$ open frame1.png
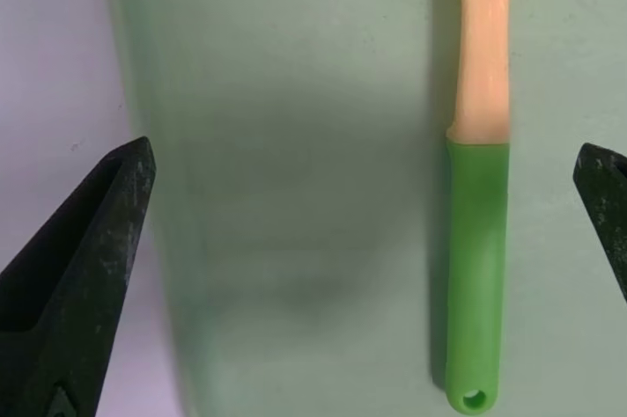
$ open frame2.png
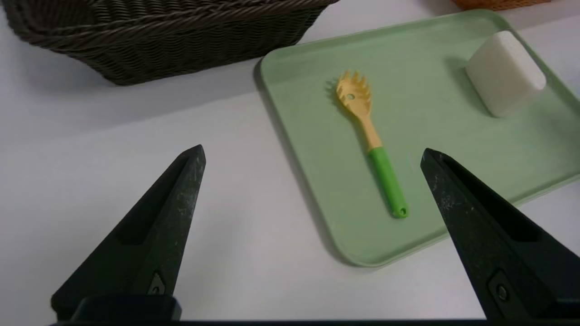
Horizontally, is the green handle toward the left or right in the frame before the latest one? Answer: right
